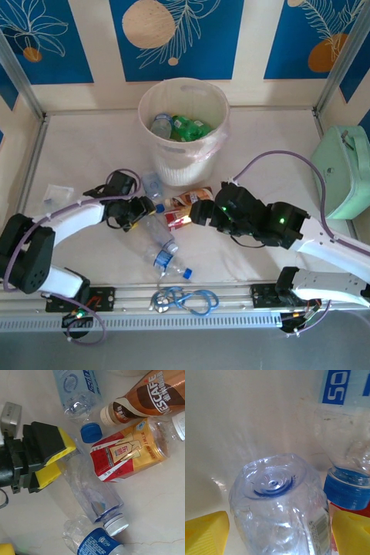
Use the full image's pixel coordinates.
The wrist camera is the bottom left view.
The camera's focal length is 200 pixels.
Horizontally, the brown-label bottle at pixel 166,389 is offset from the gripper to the right.
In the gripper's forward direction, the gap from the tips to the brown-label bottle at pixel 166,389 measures 17.2 centimeters.
